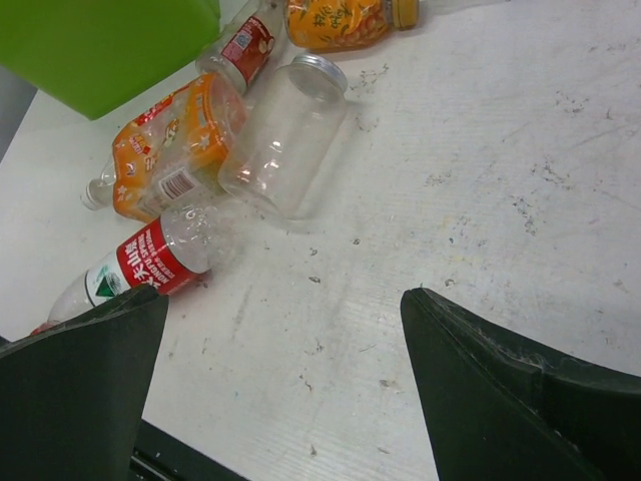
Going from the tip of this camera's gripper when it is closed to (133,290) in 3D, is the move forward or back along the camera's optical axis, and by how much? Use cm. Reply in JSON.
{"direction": "back", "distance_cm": 2.1}

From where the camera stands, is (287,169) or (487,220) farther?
(287,169)

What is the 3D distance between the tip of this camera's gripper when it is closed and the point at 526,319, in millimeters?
197

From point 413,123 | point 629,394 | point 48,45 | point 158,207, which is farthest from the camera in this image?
point 48,45

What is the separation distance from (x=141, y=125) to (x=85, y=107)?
172 millimetres

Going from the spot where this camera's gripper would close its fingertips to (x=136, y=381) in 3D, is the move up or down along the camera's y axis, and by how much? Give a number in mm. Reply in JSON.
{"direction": "down", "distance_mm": 22}

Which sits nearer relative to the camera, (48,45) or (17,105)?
(48,45)

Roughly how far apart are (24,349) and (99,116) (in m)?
0.573

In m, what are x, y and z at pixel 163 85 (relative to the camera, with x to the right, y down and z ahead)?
(-0.198, -0.195, 0.533)

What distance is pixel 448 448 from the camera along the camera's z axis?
0.111 metres

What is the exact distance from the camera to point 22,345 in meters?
0.085

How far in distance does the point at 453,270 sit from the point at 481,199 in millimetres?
56

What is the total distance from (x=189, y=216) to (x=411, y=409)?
223 mm

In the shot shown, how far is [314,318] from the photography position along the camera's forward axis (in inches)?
13.36

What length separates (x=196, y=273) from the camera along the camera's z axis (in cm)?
36.7

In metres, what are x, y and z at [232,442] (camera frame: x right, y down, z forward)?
(-0.068, 0.156, 0.330)

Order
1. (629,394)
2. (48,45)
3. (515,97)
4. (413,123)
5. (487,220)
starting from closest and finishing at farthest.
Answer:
(629,394) → (487,220) → (515,97) → (413,123) → (48,45)

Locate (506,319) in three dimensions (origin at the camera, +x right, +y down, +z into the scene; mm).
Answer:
(118, 50, 286)

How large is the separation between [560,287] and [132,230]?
15.75 inches

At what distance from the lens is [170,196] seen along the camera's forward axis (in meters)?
0.389

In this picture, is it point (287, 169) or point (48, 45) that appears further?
point (48, 45)

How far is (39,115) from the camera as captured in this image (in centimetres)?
64.3

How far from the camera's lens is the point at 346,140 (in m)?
0.388

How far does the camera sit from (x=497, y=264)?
300 mm

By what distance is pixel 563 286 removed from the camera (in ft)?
0.918

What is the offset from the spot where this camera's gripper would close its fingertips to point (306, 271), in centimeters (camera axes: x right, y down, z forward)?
(0.2, 0.7, 20.8)

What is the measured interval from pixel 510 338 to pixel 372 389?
0.220 meters
